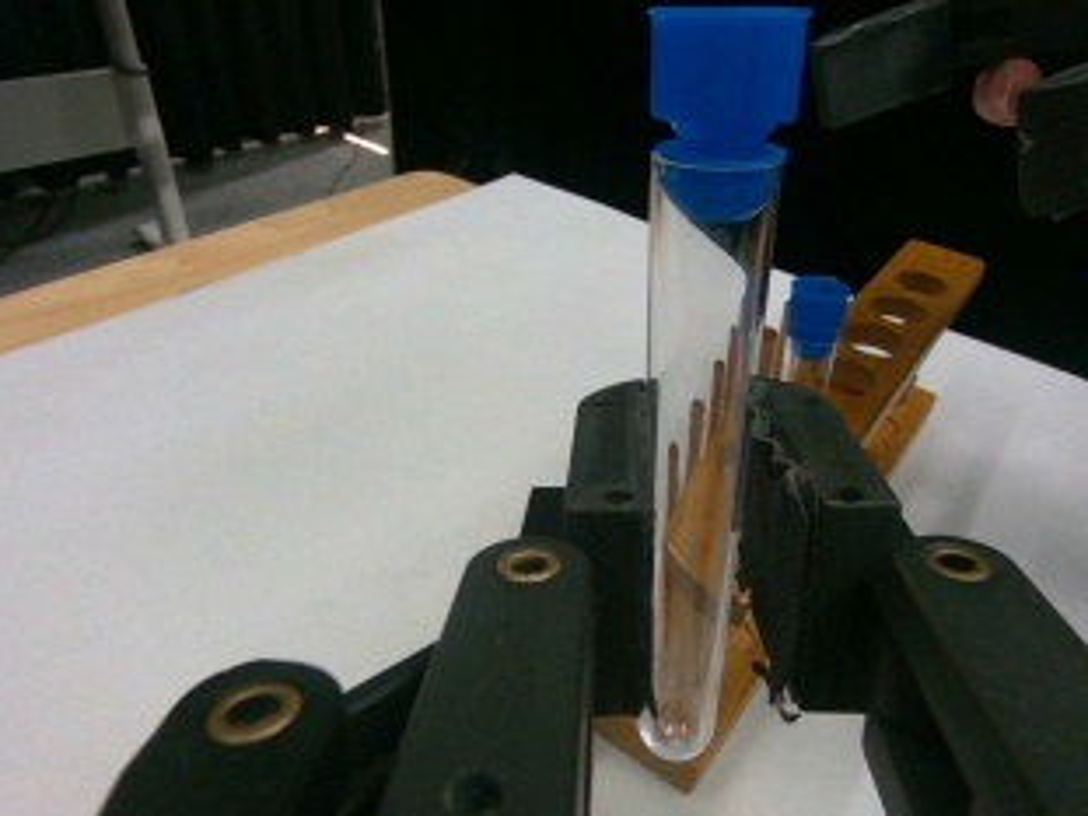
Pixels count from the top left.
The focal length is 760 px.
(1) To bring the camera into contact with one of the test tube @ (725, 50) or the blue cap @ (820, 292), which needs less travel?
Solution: the test tube
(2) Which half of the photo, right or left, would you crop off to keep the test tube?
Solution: left
